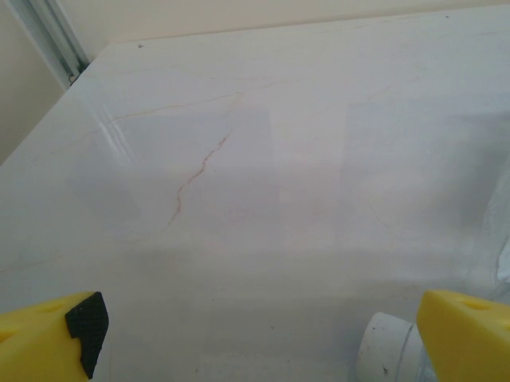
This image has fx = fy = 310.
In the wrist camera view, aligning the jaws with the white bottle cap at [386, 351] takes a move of 5.5 cm right and 4.8 cm down.
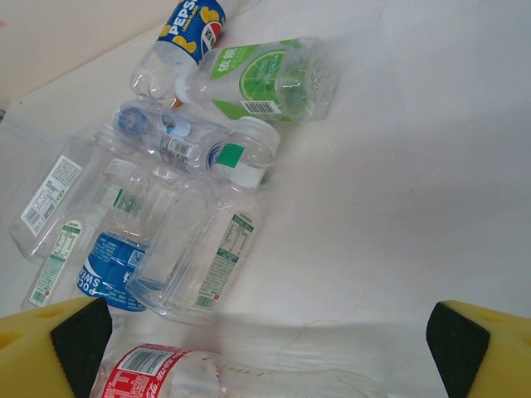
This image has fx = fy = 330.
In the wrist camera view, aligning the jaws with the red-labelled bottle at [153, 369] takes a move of 6.9 cm left and 10.9 cm down.
